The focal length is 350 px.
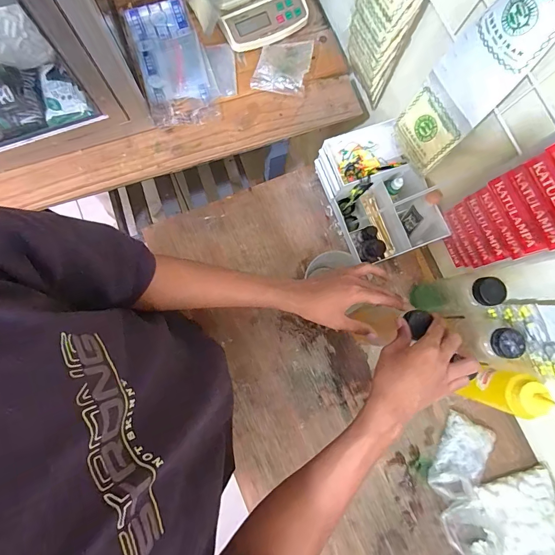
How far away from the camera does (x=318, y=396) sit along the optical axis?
2.089 ft

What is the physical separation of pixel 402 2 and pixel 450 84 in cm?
11.9

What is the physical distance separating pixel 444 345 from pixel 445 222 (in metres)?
0.243

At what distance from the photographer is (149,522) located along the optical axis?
24.0 centimetres

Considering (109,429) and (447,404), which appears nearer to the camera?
(109,429)

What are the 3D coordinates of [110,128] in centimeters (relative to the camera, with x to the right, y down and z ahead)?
(-26.8, -24.2, 54.1)

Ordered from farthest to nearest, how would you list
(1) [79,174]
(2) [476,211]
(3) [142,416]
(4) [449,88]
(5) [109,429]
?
1. (1) [79,174]
2. (2) [476,211]
3. (4) [449,88]
4. (3) [142,416]
5. (5) [109,429]

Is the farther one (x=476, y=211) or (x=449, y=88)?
(x=476, y=211)

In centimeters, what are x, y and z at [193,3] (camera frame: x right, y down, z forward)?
(-15.4, -50.2, 59.7)

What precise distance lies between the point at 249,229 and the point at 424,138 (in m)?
0.334

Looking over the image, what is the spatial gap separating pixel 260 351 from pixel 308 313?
19.9cm

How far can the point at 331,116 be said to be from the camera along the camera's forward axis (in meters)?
0.609

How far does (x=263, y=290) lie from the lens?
0.458 metres

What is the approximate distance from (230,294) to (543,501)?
2.023ft

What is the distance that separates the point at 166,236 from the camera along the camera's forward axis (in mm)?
639

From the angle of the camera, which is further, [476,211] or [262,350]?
[262,350]

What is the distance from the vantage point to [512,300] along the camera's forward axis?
1.701 feet

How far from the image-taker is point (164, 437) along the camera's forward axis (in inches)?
11.34

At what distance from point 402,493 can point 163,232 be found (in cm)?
61.8

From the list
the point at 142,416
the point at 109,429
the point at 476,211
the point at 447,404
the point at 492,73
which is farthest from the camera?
the point at 447,404

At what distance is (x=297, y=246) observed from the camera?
2.155 ft

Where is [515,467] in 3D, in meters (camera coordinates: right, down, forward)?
(0.415, 0.327, 0.634)

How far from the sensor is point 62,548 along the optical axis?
7.36 inches
